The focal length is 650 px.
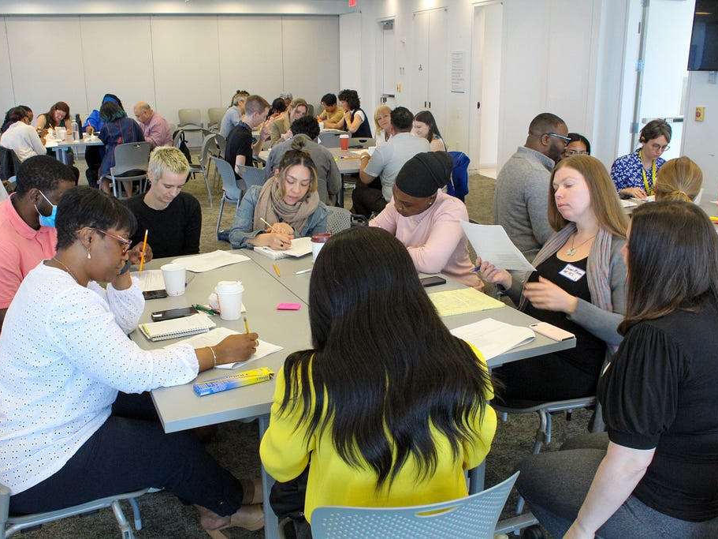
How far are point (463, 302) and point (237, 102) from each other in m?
7.46

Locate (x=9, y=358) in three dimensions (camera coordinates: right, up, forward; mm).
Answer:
(-948, -242, 1749)

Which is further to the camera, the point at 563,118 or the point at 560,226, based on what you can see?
the point at 563,118

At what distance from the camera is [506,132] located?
28.9 ft

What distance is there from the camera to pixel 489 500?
1251 mm

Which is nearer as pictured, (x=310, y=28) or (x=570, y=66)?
(x=570, y=66)

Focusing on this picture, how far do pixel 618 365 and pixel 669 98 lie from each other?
21.4 ft

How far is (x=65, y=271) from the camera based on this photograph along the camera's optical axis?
1806 mm

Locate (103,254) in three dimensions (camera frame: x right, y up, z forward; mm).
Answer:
(-739, 43, 1871)

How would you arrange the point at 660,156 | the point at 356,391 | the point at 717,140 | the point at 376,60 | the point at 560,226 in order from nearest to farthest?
the point at 356,391
the point at 560,226
the point at 660,156
the point at 717,140
the point at 376,60

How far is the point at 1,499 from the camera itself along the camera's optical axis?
169cm

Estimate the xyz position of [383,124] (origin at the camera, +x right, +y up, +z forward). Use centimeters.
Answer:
(28, 167, 753)

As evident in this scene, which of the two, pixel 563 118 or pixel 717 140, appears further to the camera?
pixel 563 118

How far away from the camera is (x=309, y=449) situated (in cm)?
144

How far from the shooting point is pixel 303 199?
3501 mm

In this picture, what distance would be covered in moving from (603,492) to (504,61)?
26.0 feet

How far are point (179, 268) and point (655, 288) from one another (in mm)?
1762

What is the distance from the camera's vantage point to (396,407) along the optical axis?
1.33 meters

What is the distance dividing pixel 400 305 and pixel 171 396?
79 centimetres

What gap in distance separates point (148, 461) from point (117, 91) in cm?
1193

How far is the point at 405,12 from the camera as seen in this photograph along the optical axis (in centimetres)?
1142

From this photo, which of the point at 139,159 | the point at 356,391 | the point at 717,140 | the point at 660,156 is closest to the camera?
the point at 356,391

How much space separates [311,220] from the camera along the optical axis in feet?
11.7
